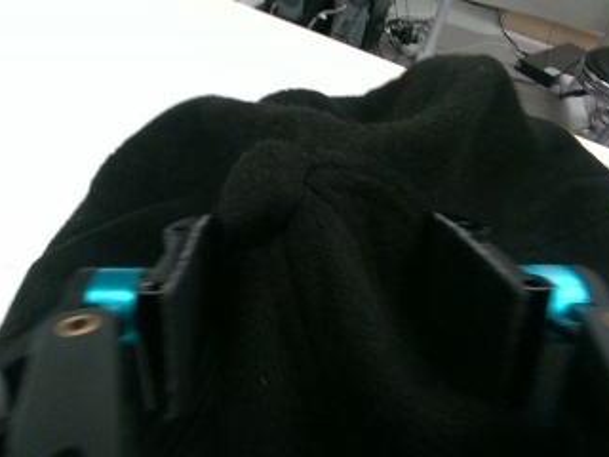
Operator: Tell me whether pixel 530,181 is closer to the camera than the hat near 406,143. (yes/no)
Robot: no
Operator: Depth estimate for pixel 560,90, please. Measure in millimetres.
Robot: 1798 millimetres
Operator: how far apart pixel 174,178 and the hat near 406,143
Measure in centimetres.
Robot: 8.2 centimetres
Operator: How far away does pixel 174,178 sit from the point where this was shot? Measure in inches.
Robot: 5.8 inches
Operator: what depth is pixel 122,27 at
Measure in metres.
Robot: 0.325 metres
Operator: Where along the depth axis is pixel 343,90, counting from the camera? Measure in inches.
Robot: 12.4 inches
